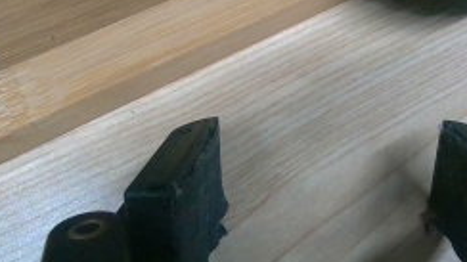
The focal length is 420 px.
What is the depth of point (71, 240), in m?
0.06
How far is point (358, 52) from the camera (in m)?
0.13
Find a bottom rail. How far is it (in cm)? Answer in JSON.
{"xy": [123, 54], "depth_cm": 11.4}
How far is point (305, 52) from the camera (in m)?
0.13
